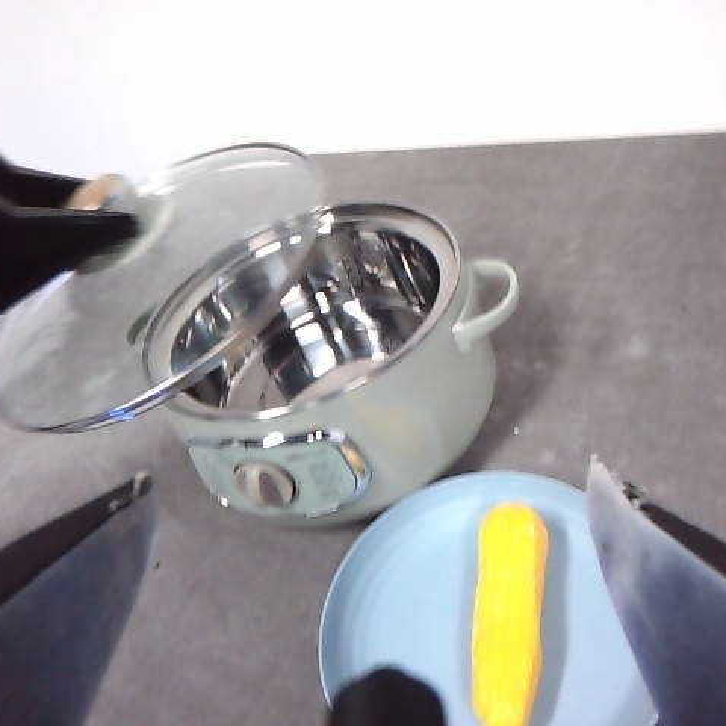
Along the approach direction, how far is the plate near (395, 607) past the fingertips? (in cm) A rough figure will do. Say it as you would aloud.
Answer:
twenty-four centimetres
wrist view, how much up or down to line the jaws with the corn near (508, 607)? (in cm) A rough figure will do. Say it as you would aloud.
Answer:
down by nineteen centimetres
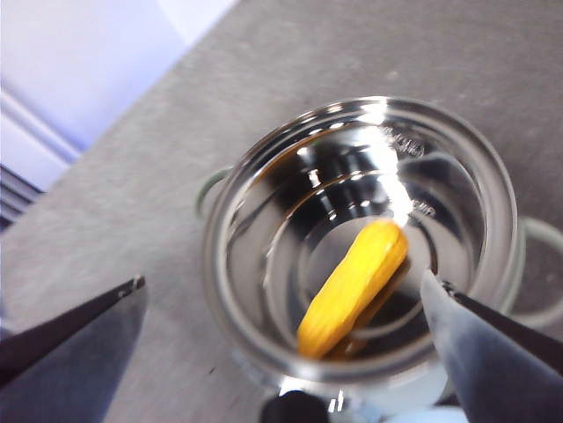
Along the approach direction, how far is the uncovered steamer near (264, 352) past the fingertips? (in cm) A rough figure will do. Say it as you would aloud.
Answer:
eleven centimetres
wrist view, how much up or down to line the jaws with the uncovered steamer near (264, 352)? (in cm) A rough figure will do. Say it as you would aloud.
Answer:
down by twelve centimetres
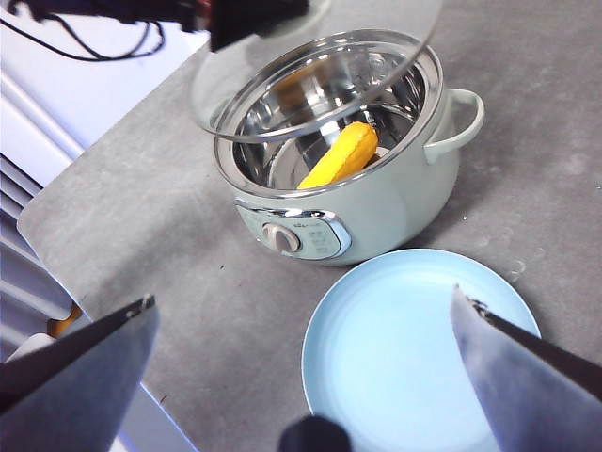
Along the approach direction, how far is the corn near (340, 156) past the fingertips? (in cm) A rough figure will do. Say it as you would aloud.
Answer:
thirty-three centimetres
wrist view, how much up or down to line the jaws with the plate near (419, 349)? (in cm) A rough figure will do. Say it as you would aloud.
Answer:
down by seventeen centimetres
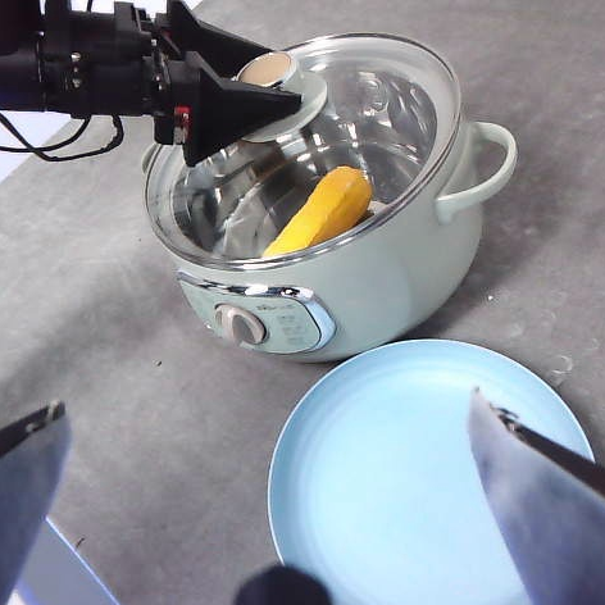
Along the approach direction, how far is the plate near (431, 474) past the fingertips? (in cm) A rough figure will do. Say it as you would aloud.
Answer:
twenty-one centimetres
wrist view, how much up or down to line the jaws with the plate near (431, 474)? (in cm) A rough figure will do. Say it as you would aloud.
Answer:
down by seventeen centimetres
